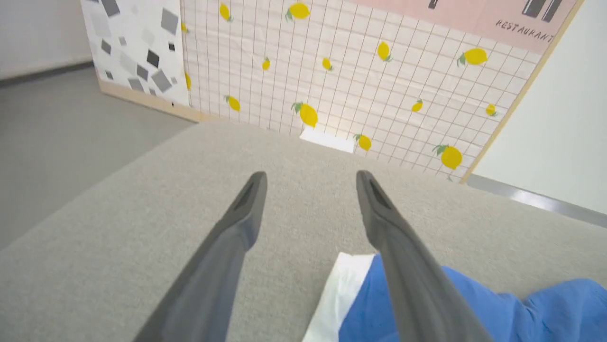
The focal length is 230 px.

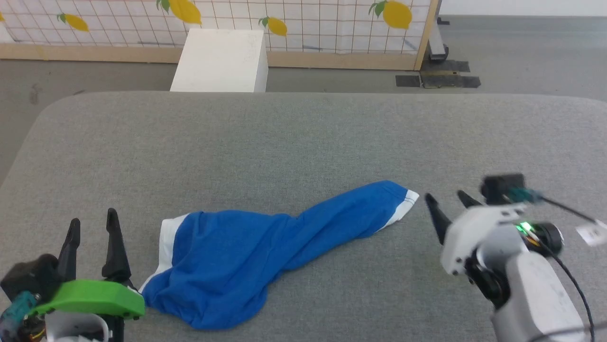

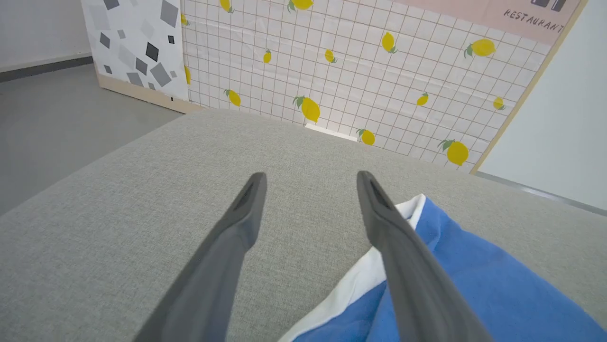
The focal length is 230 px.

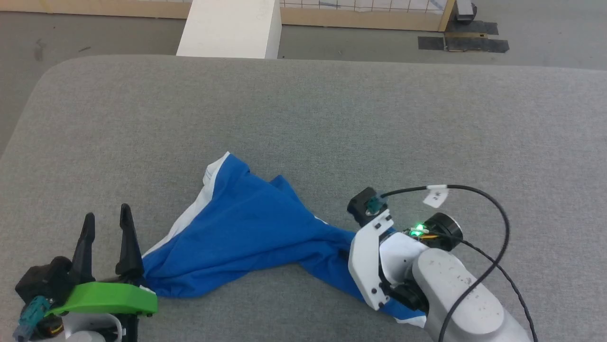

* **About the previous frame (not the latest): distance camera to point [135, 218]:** 213 mm
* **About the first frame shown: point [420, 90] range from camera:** 792 mm
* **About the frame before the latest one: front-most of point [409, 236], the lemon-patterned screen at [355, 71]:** point [409, 236]
